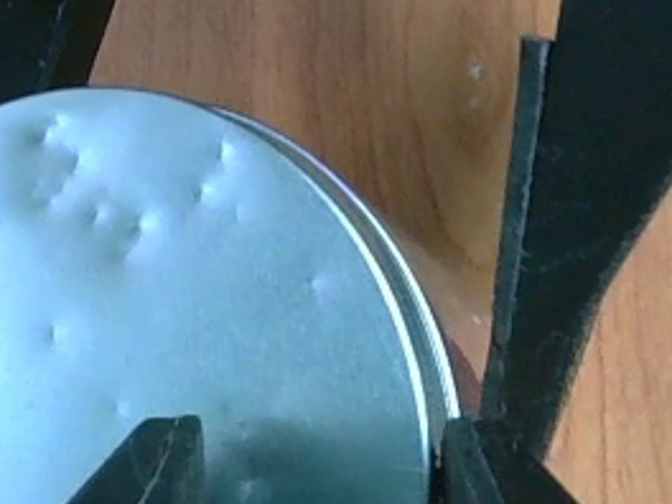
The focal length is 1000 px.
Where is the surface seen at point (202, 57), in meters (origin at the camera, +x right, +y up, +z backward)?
(-0.031, 0.045, -0.226)

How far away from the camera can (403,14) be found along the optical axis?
0.212 meters

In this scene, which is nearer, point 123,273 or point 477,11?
point 123,273

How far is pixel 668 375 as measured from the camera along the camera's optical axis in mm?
184

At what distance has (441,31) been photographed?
0.686 ft

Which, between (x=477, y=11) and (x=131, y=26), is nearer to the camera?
(x=477, y=11)

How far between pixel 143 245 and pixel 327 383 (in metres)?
0.026

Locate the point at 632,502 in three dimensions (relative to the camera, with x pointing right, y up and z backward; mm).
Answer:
(52, -44, -182)

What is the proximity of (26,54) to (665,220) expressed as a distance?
0.119 m

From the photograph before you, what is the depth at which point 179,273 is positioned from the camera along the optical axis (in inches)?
4.20

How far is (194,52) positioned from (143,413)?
13.8 centimetres

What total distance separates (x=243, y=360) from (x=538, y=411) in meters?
0.034

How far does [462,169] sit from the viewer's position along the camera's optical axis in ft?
0.665

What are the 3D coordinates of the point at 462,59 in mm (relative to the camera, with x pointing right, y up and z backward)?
(26, 40, -206)

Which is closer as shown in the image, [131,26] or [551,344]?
[551,344]

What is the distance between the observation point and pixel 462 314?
0.651ft

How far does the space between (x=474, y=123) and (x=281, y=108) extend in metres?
0.043

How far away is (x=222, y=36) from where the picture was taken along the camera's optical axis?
0.225 meters

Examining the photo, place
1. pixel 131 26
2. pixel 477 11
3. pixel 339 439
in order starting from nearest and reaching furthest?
pixel 339 439 → pixel 477 11 → pixel 131 26

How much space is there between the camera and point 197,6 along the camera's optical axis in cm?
22.9

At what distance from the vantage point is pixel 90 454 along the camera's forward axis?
4.16 inches

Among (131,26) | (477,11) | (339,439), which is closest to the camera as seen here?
(339,439)
